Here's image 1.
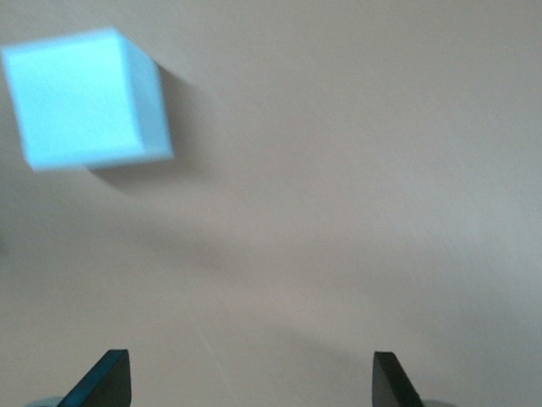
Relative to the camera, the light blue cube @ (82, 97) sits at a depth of 21 centimetres.
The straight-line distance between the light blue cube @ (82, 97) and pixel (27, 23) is 10 centimetres.
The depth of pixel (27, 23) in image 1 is 27 centimetres.
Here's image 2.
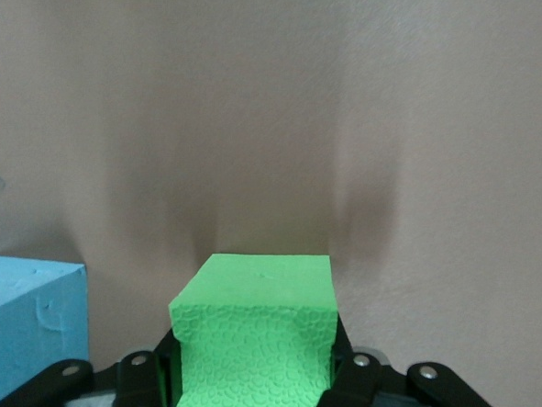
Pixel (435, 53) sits 16 centimetres from the camera.
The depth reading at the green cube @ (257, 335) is 12 centimetres.
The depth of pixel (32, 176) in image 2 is 19 centimetres.
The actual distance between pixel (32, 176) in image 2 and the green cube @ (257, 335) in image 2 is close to 16 centimetres.
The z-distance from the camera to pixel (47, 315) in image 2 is 17 centimetres.
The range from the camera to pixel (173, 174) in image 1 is 27 centimetres.
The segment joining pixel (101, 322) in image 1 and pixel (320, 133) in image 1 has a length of 20 centimetres.
